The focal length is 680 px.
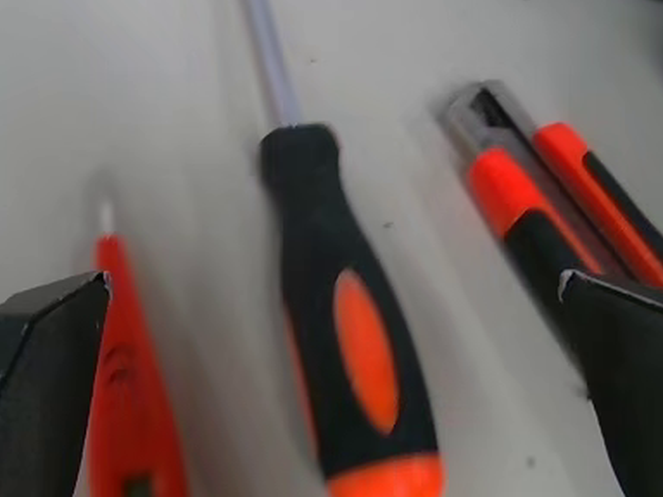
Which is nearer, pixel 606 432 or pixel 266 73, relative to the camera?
pixel 606 432

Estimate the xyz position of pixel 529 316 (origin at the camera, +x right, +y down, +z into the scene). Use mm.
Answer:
(42, 15, 149)

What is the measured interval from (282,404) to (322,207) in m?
0.041

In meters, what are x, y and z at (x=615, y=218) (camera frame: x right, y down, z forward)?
(0.062, -0.007, 0.155)

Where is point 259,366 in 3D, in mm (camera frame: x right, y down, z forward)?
(-14, 23, 135)

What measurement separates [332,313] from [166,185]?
4.8 centimetres

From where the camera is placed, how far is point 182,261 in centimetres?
14.1

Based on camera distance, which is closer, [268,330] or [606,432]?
[606,432]

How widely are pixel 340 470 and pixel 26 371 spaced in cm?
6.5

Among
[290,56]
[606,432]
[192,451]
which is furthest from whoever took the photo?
[290,56]

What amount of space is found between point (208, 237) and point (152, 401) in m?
0.039

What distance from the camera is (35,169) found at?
14.3 cm

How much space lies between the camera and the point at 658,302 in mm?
83

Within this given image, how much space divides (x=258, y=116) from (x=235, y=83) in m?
0.010

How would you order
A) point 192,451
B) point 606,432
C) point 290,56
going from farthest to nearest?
point 290,56
point 192,451
point 606,432

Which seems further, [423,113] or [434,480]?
[423,113]

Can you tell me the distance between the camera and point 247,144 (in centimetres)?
15.5

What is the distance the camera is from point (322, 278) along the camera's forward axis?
133mm

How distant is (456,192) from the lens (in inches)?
6.29

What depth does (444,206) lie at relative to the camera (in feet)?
0.517

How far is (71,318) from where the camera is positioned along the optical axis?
0.086 meters

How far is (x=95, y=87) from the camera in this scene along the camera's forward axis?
15.5 cm
